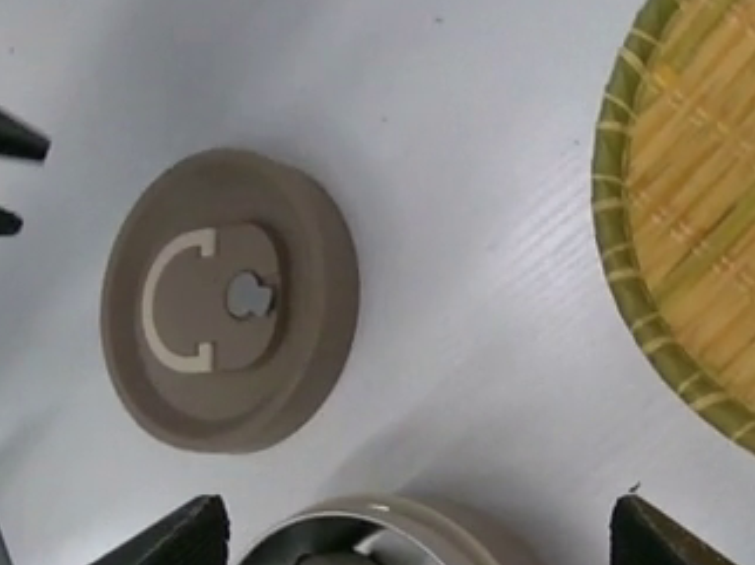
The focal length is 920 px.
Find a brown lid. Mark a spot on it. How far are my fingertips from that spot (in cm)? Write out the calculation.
Where the fingertips would meet: pixel (412, 517), depth ≈ 14.9 cm
Brown lid: pixel (230, 284), depth ≈ 34.2 cm
Ahead = object depth - fingertip depth = 34.2 - 14.9 = 19.3 cm
Right of the fingertips ≈ -7.2 cm
Down from the fingertips ≈ -6.0 cm
Distance = √(ahead² + right² + down²) = √(19.3² + (-7.2)² + (-6.0)²) = 21.5 cm
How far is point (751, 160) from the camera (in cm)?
25.4
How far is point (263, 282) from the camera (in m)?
0.335
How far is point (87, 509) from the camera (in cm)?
39.8
